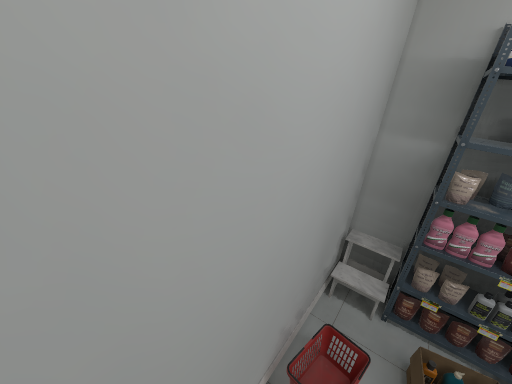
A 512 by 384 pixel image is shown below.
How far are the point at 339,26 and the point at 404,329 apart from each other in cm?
207.4

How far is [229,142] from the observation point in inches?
19.80

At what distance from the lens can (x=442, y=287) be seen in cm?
164.1

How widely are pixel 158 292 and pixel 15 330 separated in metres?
0.207

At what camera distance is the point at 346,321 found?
185.5 cm

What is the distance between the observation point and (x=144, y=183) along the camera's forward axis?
0.373 meters

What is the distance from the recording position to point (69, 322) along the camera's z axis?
0.346 metres

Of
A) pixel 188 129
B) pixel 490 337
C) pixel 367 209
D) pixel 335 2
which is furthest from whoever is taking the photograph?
pixel 367 209

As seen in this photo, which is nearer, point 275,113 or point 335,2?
point 275,113

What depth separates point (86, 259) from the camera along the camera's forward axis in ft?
1.105

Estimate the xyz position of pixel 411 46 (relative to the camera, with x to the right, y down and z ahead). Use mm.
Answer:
(1027, -961, 1622)

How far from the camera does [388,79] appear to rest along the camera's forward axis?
5.169 feet

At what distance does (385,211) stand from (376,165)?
15.27 inches

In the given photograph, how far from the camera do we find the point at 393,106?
177.3cm

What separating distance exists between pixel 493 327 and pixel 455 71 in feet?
5.225

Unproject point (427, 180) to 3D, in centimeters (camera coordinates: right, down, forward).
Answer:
(124.2, -8.3, 177.9)

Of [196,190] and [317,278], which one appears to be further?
[317,278]

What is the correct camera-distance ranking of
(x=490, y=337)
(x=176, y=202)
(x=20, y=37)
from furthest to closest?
(x=490, y=337) → (x=176, y=202) → (x=20, y=37)

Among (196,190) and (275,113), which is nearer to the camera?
(196,190)

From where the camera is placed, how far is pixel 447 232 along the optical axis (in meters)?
1.513

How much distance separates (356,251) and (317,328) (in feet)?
2.645

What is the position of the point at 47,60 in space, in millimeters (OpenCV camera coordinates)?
(-205, -129, 241)

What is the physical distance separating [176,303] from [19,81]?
0.458 meters
